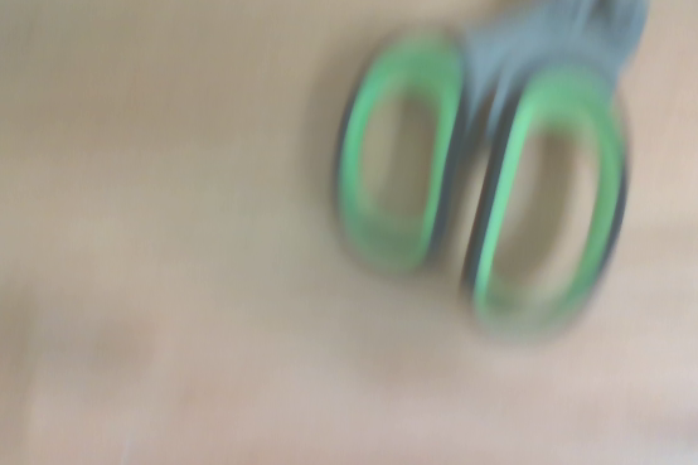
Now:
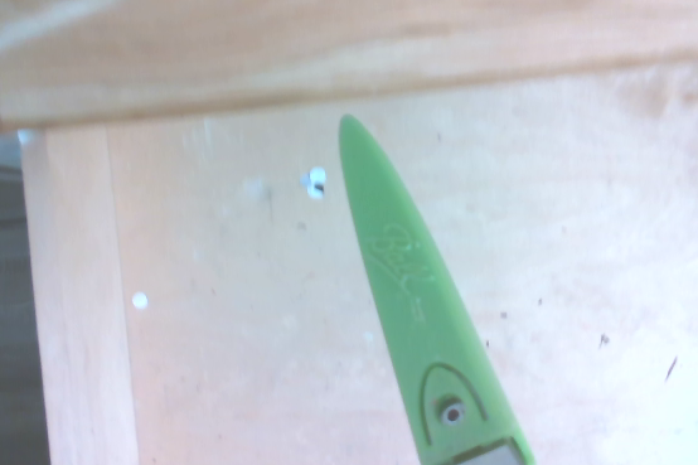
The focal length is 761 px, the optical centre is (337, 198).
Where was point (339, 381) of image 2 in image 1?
out of view
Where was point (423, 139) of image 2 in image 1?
out of view
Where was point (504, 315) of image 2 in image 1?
out of view
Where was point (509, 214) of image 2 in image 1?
out of view
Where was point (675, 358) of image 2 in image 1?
out of view
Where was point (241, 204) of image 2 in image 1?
out of view
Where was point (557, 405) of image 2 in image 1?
out of view
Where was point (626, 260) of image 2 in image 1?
out of view
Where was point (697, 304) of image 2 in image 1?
out of view
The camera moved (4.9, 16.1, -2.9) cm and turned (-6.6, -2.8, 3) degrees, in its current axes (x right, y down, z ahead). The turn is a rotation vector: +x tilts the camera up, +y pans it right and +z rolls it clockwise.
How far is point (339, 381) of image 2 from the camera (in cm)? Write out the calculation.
In image 1: out of view, so can't triangulate
Depth ~ 42.2 cm
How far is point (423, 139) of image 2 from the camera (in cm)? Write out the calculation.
In image 1: out of view, so can't triangulate
Depth ~ 42.2 cm
